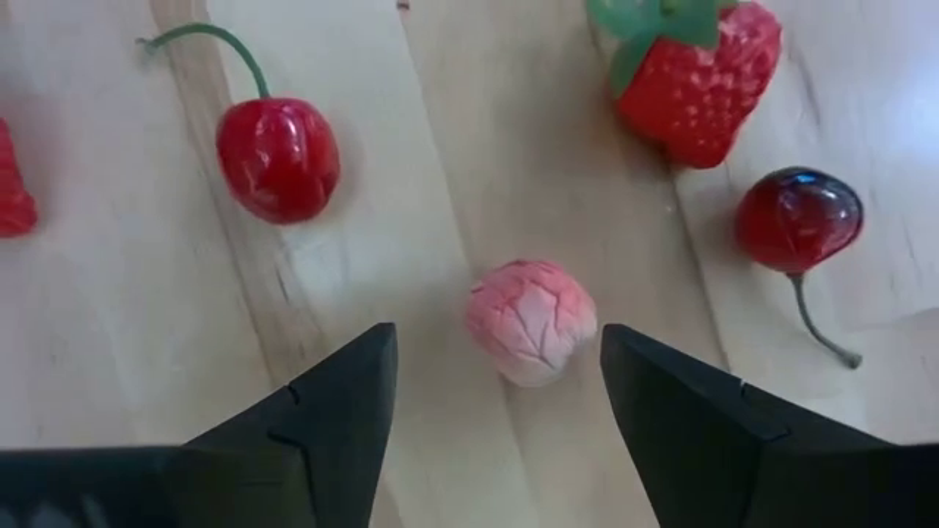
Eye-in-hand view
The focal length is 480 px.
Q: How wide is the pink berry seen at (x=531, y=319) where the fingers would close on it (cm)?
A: approx. 2.5 centimeters
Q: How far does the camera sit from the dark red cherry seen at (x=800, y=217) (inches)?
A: approx. 4.0 inches
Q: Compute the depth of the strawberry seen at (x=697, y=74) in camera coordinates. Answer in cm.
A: approx. 9.0 centimeters
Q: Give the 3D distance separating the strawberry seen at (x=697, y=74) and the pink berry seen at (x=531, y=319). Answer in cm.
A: approx. 5.6 centimeters
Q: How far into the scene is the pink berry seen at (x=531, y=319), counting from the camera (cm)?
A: approx. 9.4 centimeters
